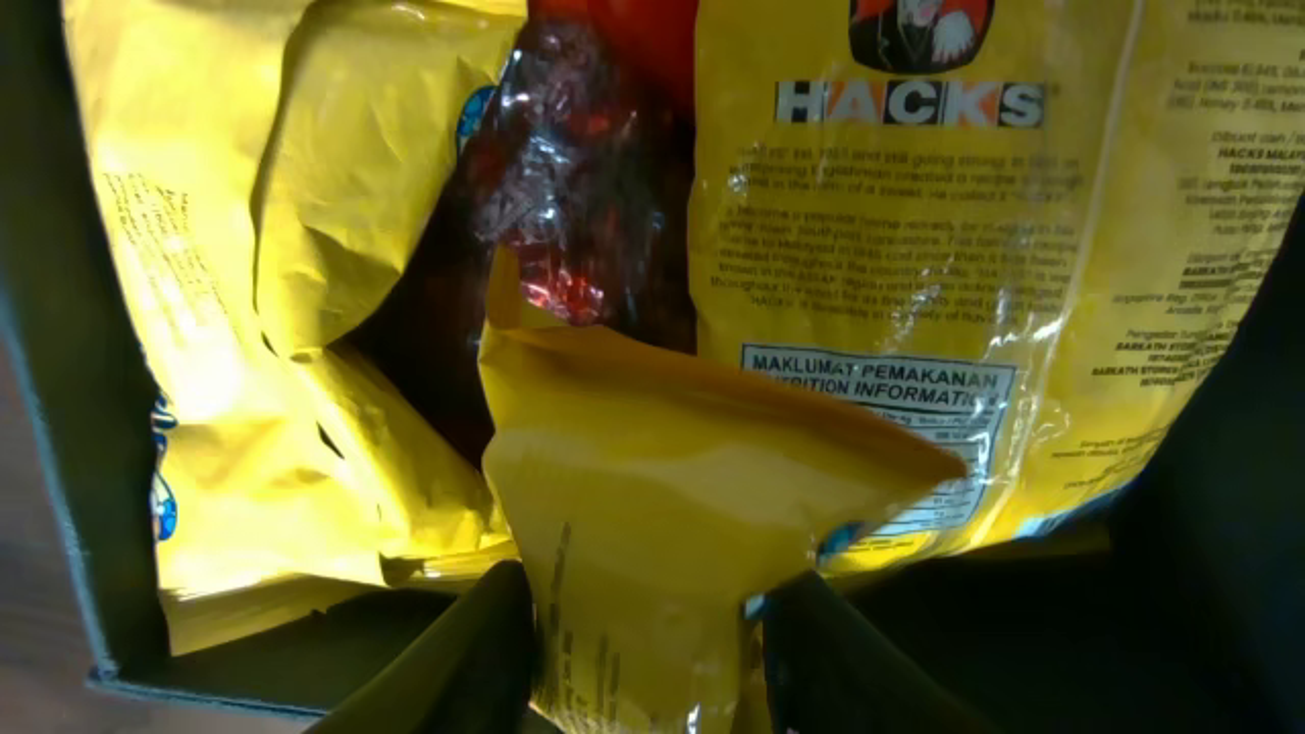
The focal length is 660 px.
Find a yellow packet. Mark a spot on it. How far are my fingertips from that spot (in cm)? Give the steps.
Where the fingertips would meet: pixel (645, 607), depth ≈ 9.5 cm
Yellow packet: pixel (1000, 186), depth ≈ 8.9 cm
Forward = object depth - fingertip depth = 8.9 - 9.5 = -0.6 cm
Right of the fingertips ≈ 4.8 cm
Down from the fingertips ≈ -5.9 cm
Total distance = sqrt(forward^2 + right^2 + down^2) = sqrt((-0.6)^2 + 4.8^2 + (-5.9)^2) = 7.6 cm
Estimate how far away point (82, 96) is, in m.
0.085
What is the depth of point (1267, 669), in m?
0.108
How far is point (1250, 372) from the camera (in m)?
0.115
